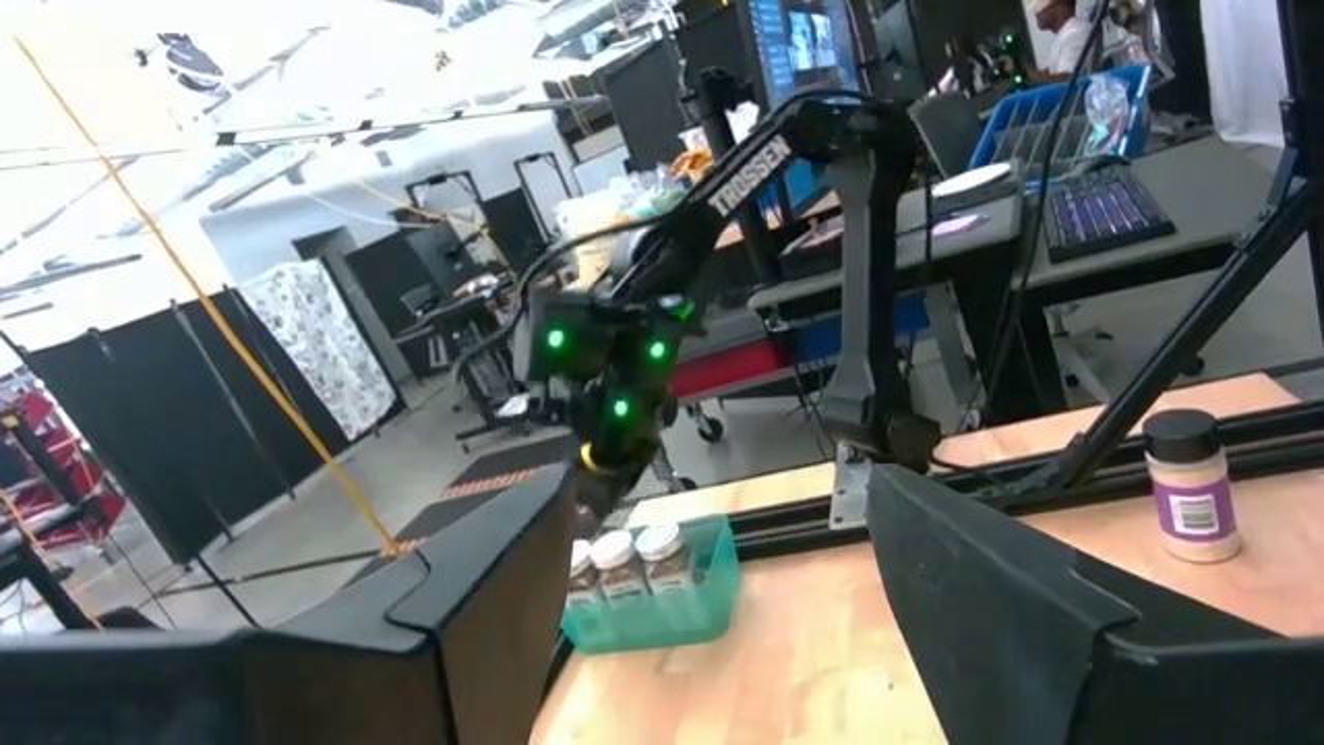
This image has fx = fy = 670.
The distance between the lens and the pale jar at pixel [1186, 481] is 48.7 centimetres.
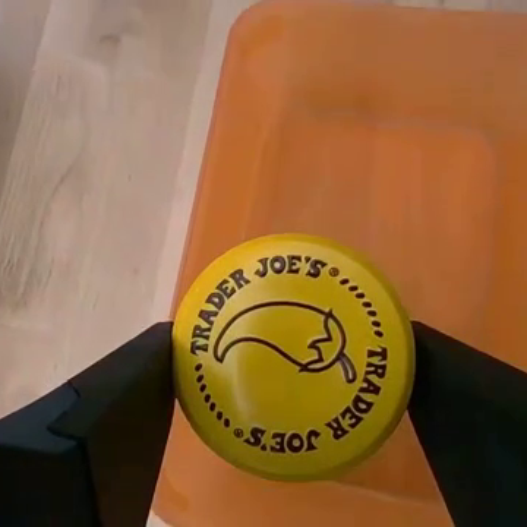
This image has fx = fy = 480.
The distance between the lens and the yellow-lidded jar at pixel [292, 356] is 8.9 centimetres.
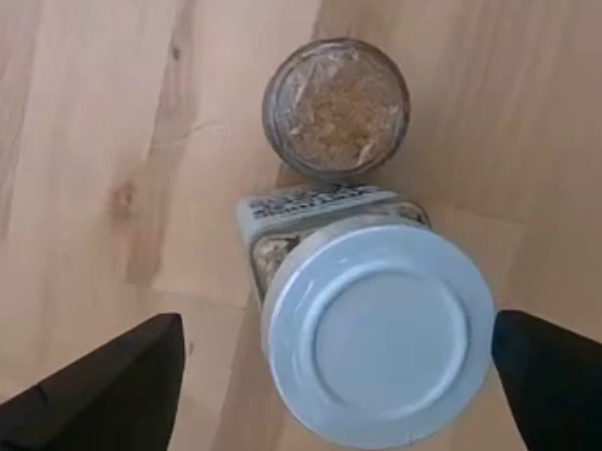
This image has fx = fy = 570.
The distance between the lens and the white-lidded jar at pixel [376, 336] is 10.4 centimetres.
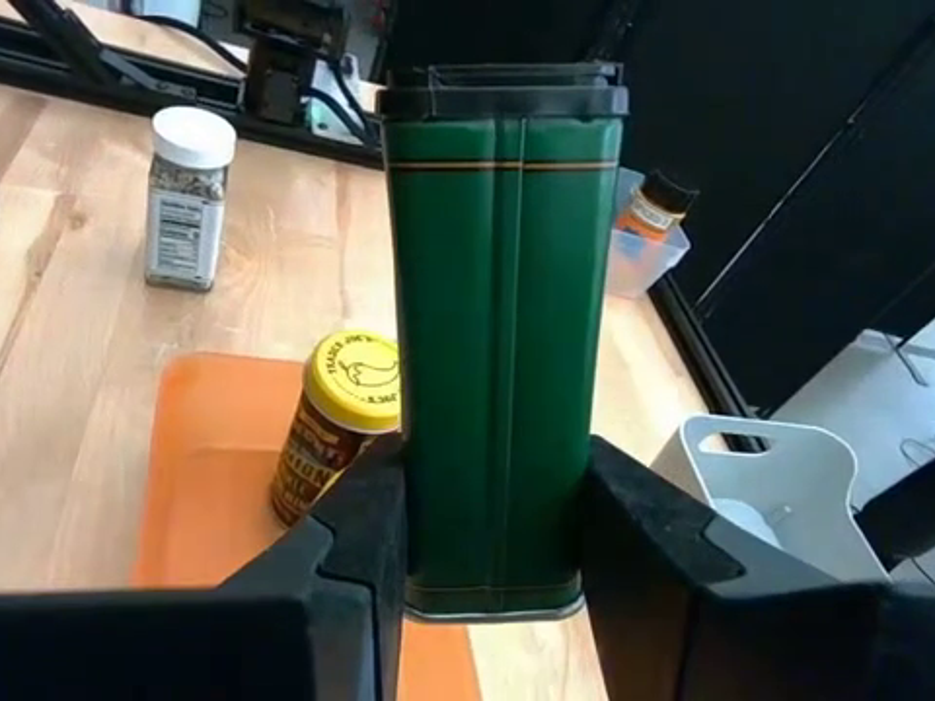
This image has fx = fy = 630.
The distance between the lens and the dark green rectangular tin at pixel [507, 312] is 8.5 centimetres.
